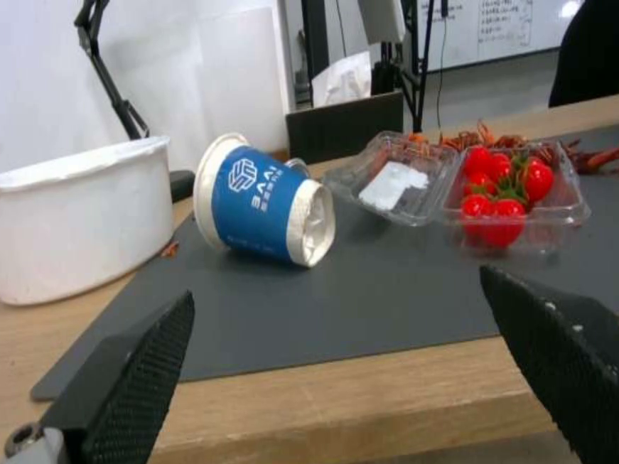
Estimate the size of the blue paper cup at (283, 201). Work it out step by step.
Real span ~ 13.0 cm
Edges: (194, 184), (333, 212)
Span in the image = sqrt((333 - 194)**2 + (212 - 184)**2) = 142 px
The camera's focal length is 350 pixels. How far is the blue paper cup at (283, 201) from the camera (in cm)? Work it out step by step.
Distance = focal length * real span / span in the image = 350 * 13.0 / 142 = 32.0 cm
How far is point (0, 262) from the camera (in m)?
0.32
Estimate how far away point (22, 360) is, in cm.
26.8
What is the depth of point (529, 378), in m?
0.10
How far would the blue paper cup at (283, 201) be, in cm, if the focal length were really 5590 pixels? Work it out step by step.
Distance = focal length * real span / span in the image = 5590 * 13.0 / 142 = 511.8 cm
